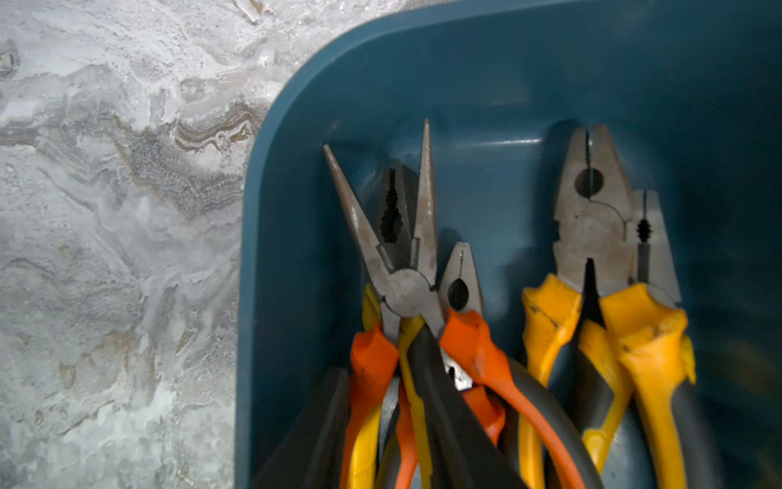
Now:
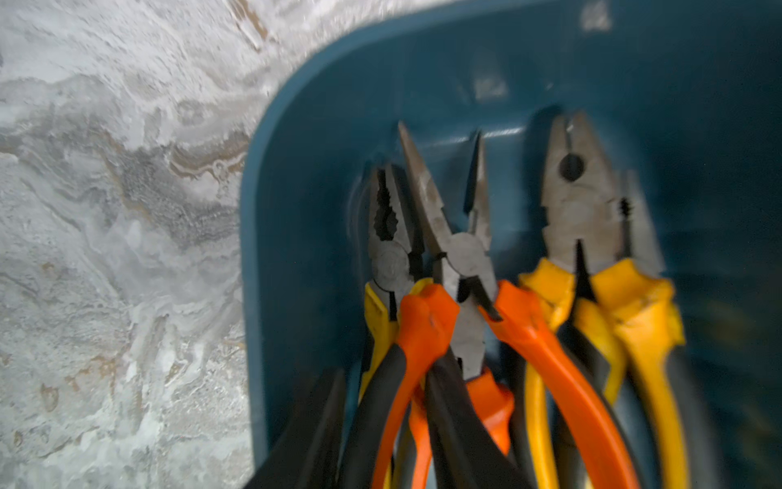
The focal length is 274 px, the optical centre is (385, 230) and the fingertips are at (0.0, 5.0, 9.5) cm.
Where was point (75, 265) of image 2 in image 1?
[88, 244]
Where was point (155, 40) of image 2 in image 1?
[158, 26]
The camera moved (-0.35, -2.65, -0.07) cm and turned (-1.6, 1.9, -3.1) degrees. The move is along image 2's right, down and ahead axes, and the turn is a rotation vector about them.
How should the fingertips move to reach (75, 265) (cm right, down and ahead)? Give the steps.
Match in image 1: (88, 244)
Lens distortion: small
With the camera's turn undone = (88, 244) rotated by (1.6, -1.9, 3.1) degrees = (67, 220)
Shift in y = 220 − 265 = -45 px
Pixels from centre = 220 − 230 = -10 px
Depth = (focal length × move down − pixels from centre × move ahead) ÷ shift = (274 × (-2.65) − (-10) × (-0.07)) ÷ (-45) = (-726.1 − 0.7) ÷ (-45) = -726.8 ÷ (-45) = 16.2 cm
Right of the camera = (x − centre x) × depth ÷ focal length = (75 − 385) × 16.2 ÷ 274 = -18.3 cm
Down from the camera = (y − centre y) × depth ÷ focal length = (265 − 230) × 16.2 ÷ 274 = 2.1 cm
Offset = (right, down, depth) − fingertips = (-18.3, 2.1, 16.2) − (0.0, 5.0, 9.5) = (-18.3, -2.9, 6.7) cm
Between the fingers? no
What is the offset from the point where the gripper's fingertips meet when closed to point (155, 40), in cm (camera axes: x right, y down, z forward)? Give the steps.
Match in image 1: (158, 26)
Lens distortion: small
With the camera's turn undone = (158, 26) rotated by (1.6, -1.9, 3.1) degrees = (149, -5)
Shift in y = -5 − 40 = -45 px
Pixels from centre = -5 − 230 = -235 px
Depth = (focal length × move down − pixels from centre × move ahead) ÷ shift = (274 × (-2.65) − (-235) × (-0.07)) ÷ (-45) = (-726.1 − 16.45) ÷ (-45) = -742.55 ÷ (-45) = 16.5 cm
Right of the camera ≈ -14.0 cm
Down from the camera ≈ -10.7 cm
Offset = (right, down, depth) − fingertips = (-14.0, -10.7, 16.5) − (0.0, 5.0, 9.5) = (-14.0, -15.7, 7.0) cm
Between the fingers? no
